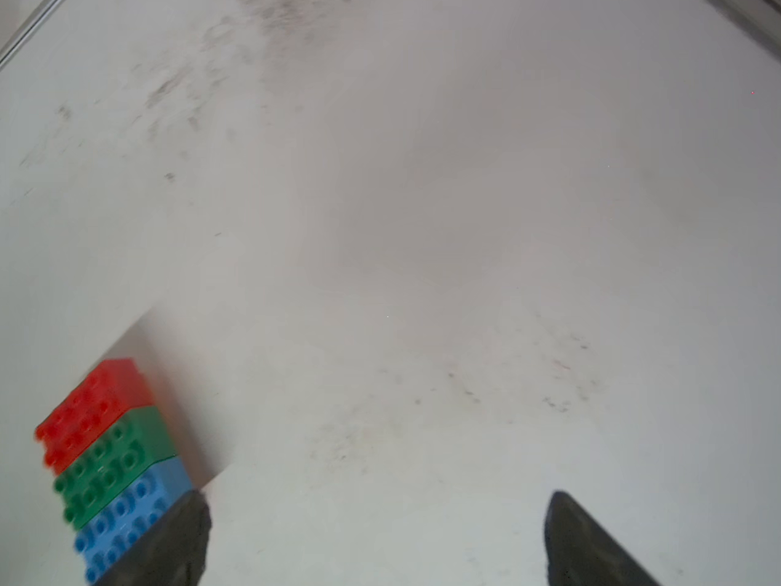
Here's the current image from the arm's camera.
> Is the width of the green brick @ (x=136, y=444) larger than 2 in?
No.
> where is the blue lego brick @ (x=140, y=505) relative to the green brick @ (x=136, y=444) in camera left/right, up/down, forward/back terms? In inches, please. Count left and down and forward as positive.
[-0.2, +1.1, -0.3]
